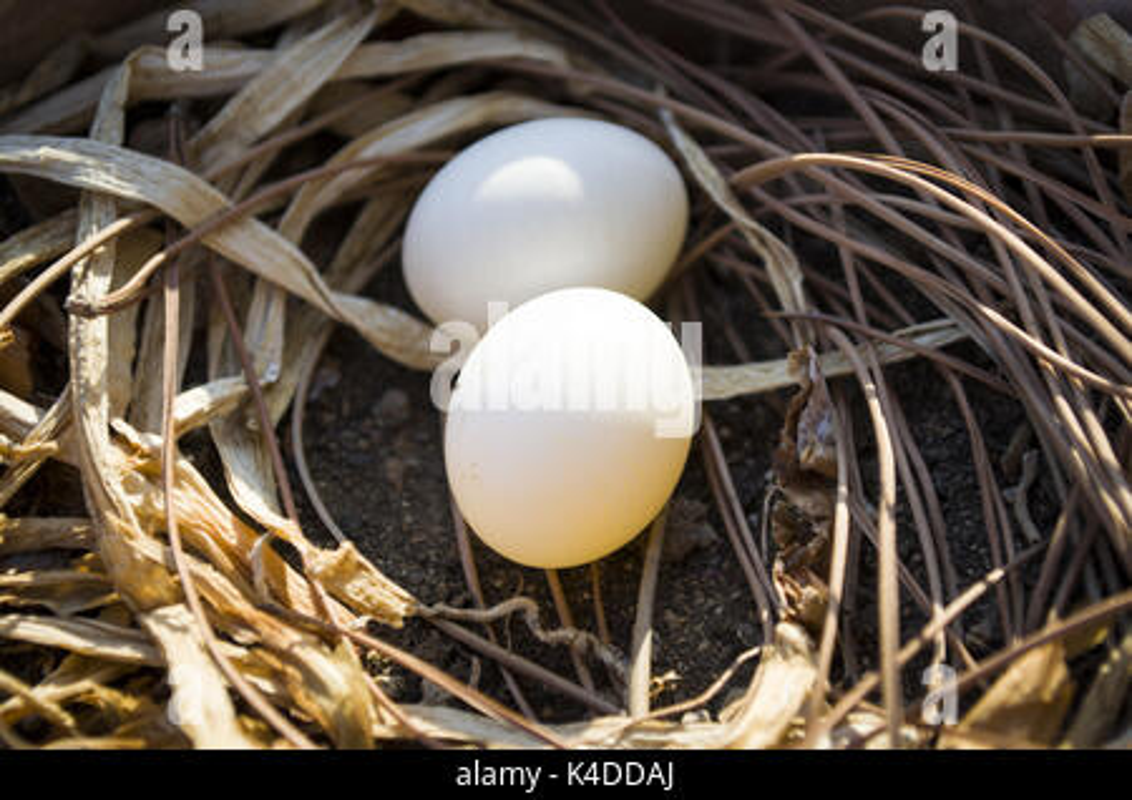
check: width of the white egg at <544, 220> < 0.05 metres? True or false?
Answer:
true
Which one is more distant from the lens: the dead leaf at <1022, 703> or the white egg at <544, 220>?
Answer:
the white egg
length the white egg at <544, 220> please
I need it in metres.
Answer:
0.04 metres
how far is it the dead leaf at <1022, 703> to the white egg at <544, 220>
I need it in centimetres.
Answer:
9 centimetres
